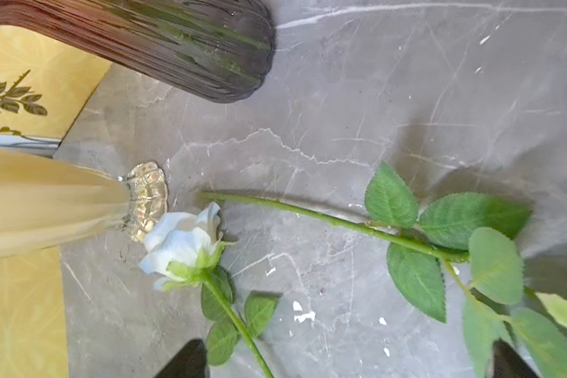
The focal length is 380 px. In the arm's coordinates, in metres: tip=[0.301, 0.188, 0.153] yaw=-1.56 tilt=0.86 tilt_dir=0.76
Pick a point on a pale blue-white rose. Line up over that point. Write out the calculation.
Pale blue-white rose: pixel (183, 243)
Going straight down, the gripper lands at: (493, 280)
Offset right in the image ≈ -0.262 m
Offset up in the image ≈ -0.001 m
Image right, in the arm's axes = (cos(yaw), sin(yaw)) = (cos(-1.56), sin(-1.56)) = (0.011, -1.000)
Image up, in the arm's axes = (-sin(yaw), cos(yaw)) = (1.000, 0.011)
Move = offset right × image right + offset up × image up = -0.262 × (0.011, -1.000) + (-0.001) × (1.000, 0.011) = (-0.004, 0.262) m
New position = tip + move = (0.301, 0.188) + (-0.004, 0.262) = (0.297, 0.450) m
Length of the move = √((-0.004)² + 0.262²) = 0.262 m
Already lined up (within 0.02 m)? 0.262 ≥ 0.02, so no
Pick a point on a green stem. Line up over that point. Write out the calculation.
Green stem: pixel (209, 283)
Going straight down, the gripper lands at: (493, 280)
Offset right in the image ≈ -0.262 m
Offset up in the image ≈ -0.038 m
Image right, in the arm's axes = (cos(yaw), sin(yaw)) = (cos(-1.56), sin(-1.56)) = (0.011, -1.000)
Image up, in the arm's axes = (-sin(yaw), cos(yaw)) = (1.000, 0.011)
Move = offset right × image right + offset up × image up = -0.262 × (0.011, -1.000) + (-0.038) × (1.000, 0.011) = (-0.041, 0.262) m
New position = tip + move = (0.301, 0.188) + (-0.041, 0.262) = (0.260, 0.450) m
Length of the move = √((-0.041)² + 0.262²) = 0.265 m
Already lined up (within 0.02 m)? 0.265 ≥ 0.02, so no
